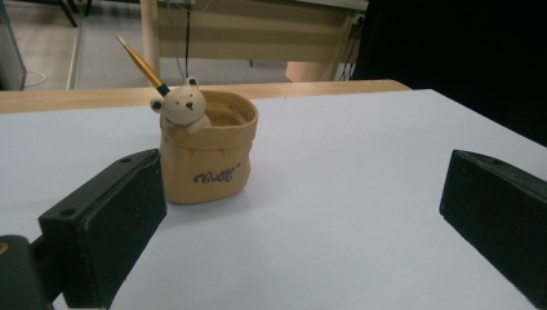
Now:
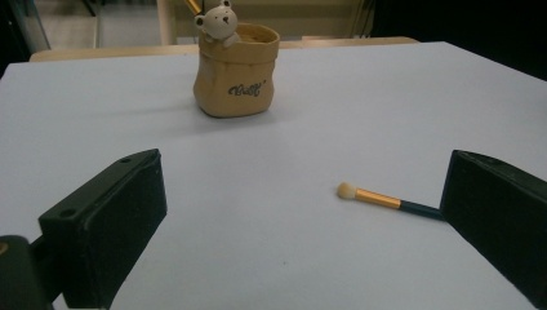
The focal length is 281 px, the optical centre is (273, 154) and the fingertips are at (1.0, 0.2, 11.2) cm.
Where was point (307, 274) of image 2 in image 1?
out of view
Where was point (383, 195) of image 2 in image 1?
out of view
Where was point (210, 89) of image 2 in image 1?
[173, 178]
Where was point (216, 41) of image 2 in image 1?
[178, 127]
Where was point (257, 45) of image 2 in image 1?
[230, 129]
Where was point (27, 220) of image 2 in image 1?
out of view
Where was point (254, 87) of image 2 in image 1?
[226, 172]
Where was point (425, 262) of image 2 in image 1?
out of view
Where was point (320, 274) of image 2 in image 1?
out of view
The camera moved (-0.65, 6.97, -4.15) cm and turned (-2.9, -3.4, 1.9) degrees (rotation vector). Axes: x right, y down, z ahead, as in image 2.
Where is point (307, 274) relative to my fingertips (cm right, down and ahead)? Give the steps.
Same point in image 1: out of view, so can't triangulate
Estimated depth: about 16.7 cm
Right of the camera = (x - centre x) * depth / focal length = (307 - 273) * 16.7 / 281 = 2.0 cm
Down from the camera = (y - centre y) * depth / focal length = (274 - 154) * 16.7 / 281 = 7.1 cm
Offset = (right, down, depth) - fingertips = (2.0, 7.1, 16.7) - (1.0, 0.2, 11.2) = (1.0, 6.9, 5.5) cm
Between the fingers? no
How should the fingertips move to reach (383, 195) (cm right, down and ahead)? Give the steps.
Same point in image 1: out of view, so can't triangulate
Estimated depth: about 21.8 cm
Right of the camera = (x - centre x) * depth / focal length = (383 - 273) * 21.8 / 281 = 8.5 cm
Down from the camera = (y - centre y) * depth / focal length = (195 - 154) * 21.8 / 281 = 3.2 cm
Offset = (right, down, depth) - fingertips = (8.5, 3.2, 21.8) - (1.0, 0.2, 11.2) = (7.5, 3.0, 10.6) cm
Between the fingers? no
